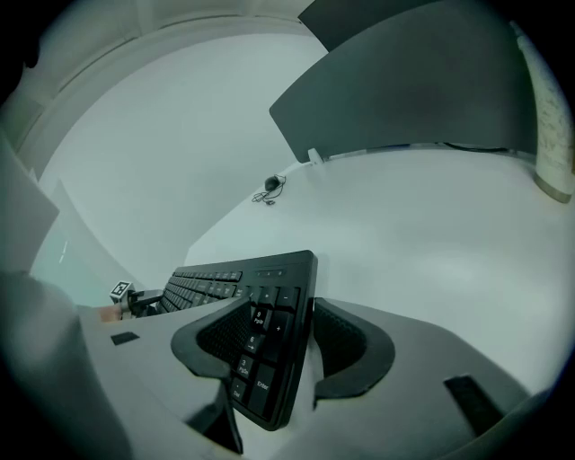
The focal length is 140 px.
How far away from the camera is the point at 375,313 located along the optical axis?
0.226 feet

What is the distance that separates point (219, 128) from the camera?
1.02 m

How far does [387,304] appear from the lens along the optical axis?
8.1 cm

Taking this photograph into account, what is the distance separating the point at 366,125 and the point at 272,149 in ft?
4.25

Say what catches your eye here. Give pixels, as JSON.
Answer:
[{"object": "keyboard", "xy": [261, 297]}]

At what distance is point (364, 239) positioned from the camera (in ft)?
0.44

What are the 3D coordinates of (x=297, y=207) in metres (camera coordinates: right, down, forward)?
(0.023, -0.046, 0.263)

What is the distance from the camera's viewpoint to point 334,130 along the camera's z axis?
0.992 feet

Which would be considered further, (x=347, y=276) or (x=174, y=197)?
(x=174, y=197)

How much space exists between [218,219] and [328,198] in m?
1.23

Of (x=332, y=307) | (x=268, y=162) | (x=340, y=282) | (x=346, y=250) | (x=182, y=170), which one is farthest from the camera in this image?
(x=268, y=162)

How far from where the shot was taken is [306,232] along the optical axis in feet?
0.64

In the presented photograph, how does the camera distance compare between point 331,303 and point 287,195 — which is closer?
point 331,303

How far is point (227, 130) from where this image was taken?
1058 millimetres

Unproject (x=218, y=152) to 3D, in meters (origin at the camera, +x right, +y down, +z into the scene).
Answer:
(-0.618, -0.726, 1.074)

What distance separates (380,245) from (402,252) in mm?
23

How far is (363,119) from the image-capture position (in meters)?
0.23

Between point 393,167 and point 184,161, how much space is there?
1402 mm
